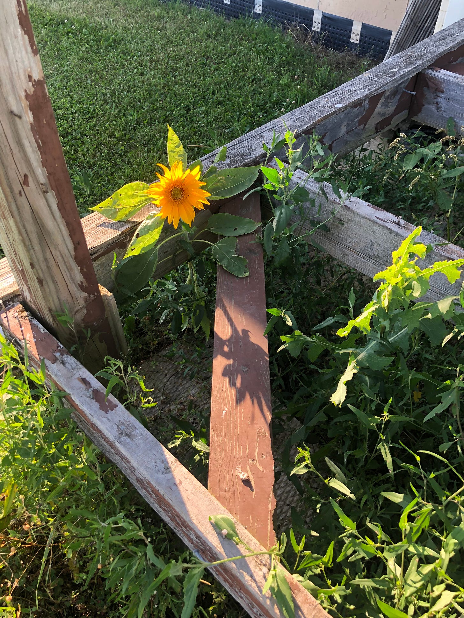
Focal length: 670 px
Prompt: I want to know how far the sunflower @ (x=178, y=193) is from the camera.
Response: 110 centimeters

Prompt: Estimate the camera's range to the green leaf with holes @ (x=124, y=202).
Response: 114 centimeters

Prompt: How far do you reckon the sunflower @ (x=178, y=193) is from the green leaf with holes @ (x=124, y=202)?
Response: 10 centimeters

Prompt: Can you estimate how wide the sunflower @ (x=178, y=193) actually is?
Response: 11 centimeters

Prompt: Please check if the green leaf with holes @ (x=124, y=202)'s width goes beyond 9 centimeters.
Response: no

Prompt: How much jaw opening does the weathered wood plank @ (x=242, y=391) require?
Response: 9 centimeters

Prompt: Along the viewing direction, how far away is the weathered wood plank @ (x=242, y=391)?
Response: 101 centimeters

